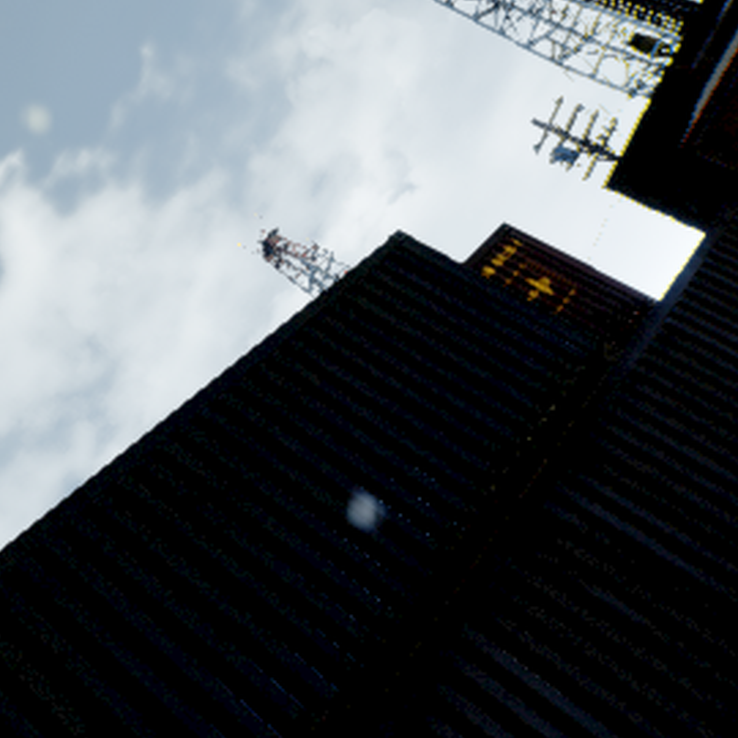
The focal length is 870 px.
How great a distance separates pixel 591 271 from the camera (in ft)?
55.4

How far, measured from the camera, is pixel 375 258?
11128mm

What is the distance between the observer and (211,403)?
8703 millimetres

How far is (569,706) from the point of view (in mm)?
7706

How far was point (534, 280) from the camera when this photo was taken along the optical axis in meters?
16.4

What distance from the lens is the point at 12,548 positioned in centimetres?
697

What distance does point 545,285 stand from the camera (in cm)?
1635

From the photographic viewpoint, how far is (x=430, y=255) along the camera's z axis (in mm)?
11405

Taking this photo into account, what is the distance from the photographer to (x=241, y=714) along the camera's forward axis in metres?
6.71
